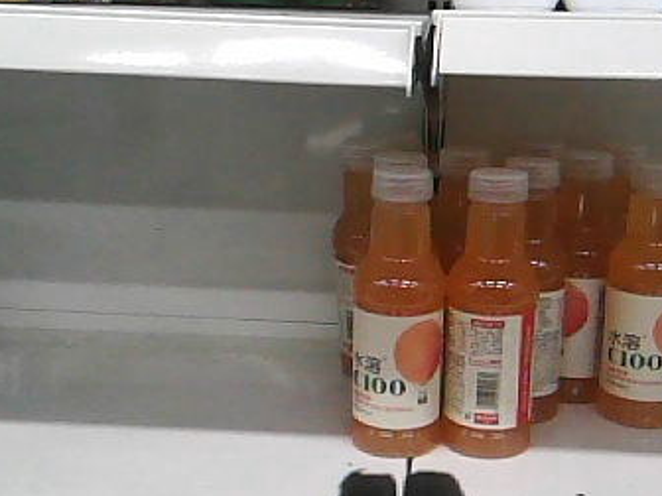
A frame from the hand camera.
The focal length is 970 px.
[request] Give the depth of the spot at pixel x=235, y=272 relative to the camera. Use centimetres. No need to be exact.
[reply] 89 centimeters.
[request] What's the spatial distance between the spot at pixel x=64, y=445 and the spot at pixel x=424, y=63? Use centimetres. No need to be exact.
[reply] 38 centimeters.
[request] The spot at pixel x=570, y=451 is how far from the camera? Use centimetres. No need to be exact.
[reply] 67 centimeters.
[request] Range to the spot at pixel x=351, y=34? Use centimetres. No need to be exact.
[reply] 48 centimeters.
